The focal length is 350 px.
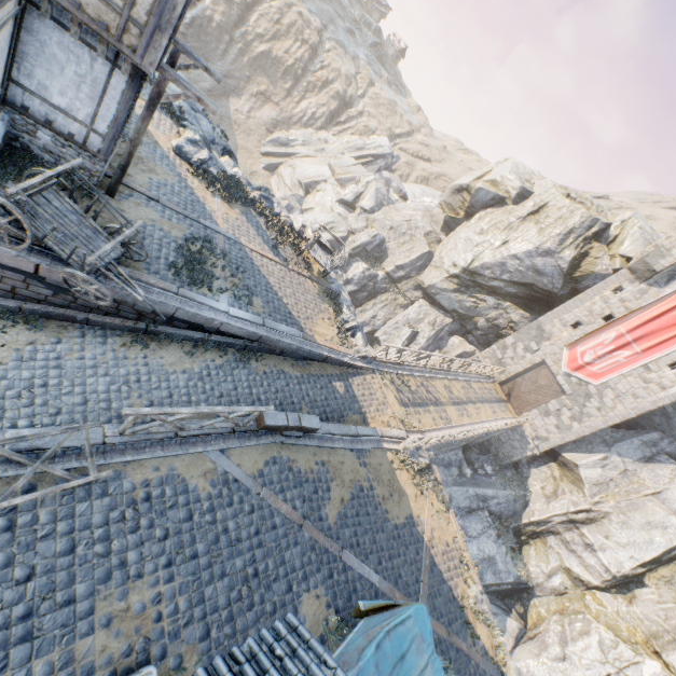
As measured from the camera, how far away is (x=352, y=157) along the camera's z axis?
4338 cm

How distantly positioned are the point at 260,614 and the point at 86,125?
40.5 feet

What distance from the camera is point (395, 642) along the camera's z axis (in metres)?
5.30

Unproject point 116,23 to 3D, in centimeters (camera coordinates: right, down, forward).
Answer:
(-461, -656, 720)

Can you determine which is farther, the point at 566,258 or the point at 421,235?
the point at 421,235

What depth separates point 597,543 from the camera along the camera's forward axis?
21.8 m

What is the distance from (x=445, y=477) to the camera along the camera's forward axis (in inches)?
1044

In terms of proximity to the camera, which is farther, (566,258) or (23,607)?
(566,258)

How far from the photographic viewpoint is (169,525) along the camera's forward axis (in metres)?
6.76

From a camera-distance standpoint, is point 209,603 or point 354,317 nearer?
point 209,603

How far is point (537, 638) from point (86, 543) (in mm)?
23768

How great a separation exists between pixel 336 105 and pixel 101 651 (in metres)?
60.9

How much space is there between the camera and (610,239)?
28567 millimetres

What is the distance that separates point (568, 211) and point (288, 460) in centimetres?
3194

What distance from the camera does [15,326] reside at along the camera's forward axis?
8499 millimetres

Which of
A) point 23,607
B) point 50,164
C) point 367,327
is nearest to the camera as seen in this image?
point 23,607

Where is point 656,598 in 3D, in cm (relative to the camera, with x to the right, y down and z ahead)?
(1772, 1456, 1925)

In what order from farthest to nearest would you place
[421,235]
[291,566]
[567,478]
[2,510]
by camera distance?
[421,235] > [567,478] > [291,566] > [2,510]

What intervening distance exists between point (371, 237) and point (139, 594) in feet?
111

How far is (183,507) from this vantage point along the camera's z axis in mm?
7121

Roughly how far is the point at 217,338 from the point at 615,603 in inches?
1033

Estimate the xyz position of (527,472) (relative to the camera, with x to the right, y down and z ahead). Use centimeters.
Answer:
(1478, 1052, 2693)

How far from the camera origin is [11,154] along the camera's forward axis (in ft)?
28.2
